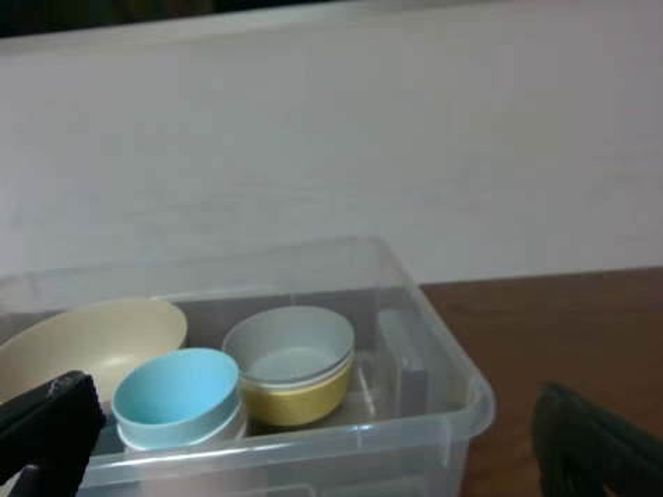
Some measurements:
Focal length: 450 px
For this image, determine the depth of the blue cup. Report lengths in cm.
29.9
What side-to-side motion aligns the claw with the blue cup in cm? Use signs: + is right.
-8.8
